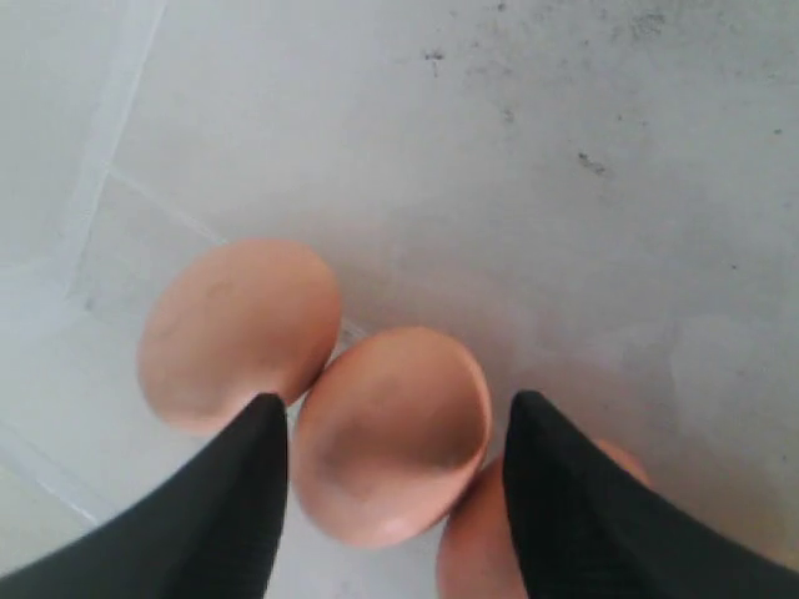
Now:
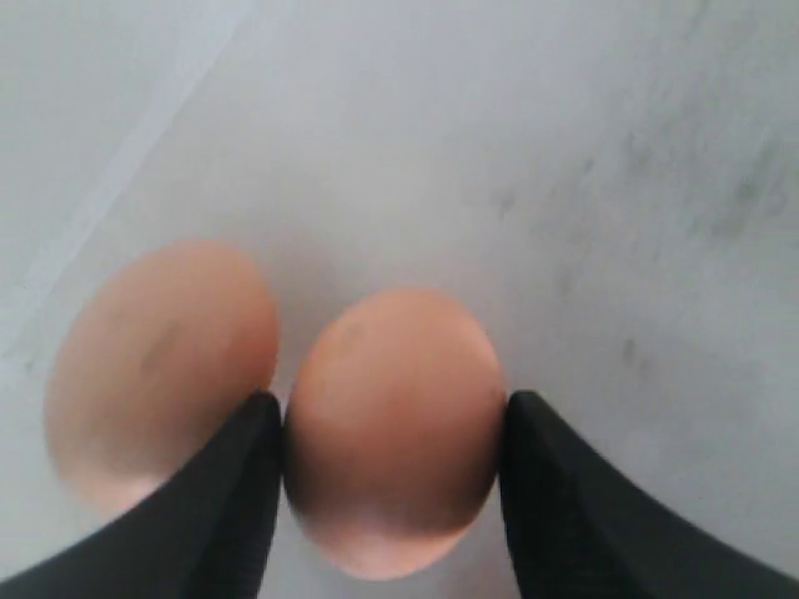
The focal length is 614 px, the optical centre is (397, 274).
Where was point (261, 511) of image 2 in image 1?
on the gripper
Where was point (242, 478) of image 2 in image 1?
on the gripper
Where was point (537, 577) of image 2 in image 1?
on the gripper
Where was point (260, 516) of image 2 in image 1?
on the gripper
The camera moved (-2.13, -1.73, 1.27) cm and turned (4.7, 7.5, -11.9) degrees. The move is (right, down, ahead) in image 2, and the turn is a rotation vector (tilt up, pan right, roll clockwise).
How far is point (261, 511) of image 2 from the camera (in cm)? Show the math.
Same point in image 1: it moves with the camera, so can't triangulate
Estimated depth ~ 10.2 cm
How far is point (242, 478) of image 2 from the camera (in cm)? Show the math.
Same point in image 1: it moves with the camera, so can't triangulate
Estimated depth ~ 9.1 cm
